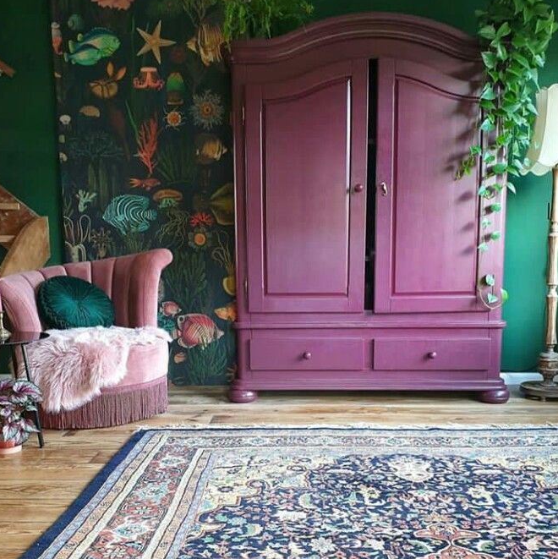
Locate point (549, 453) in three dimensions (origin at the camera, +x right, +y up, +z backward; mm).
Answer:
(1059, -680, -1998)

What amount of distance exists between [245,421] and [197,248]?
1103 millimetres

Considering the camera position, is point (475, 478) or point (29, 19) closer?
point (475, 478)

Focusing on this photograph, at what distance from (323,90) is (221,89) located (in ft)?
2.32

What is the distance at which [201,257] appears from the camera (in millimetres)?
3057

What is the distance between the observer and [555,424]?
2.32 m

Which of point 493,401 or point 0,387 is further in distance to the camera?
point 493,401

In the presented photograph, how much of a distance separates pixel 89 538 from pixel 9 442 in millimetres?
781

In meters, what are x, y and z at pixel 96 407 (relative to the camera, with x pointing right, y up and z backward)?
(-0.82, -0.57, -2.33)

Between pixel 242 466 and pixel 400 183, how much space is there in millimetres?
1548

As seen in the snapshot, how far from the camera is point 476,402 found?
2682 millimetres

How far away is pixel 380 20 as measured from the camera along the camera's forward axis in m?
2.49

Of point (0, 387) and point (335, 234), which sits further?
point (335, 234)

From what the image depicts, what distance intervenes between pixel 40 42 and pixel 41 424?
2152 mm

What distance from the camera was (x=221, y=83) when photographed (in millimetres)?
2966

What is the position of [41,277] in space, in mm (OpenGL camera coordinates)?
(-1204, 9, -2632)

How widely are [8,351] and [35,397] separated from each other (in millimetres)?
1206

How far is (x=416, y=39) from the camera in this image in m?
2.50

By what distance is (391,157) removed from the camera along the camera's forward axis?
2.58 meters

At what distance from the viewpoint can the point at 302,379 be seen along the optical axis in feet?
8.84

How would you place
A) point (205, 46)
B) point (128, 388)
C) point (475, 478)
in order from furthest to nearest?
point (205, 46) > point (128, 388) > point (475, 478)

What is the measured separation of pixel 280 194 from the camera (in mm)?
2617

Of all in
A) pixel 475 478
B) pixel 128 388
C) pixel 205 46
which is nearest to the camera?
pixel 475 478
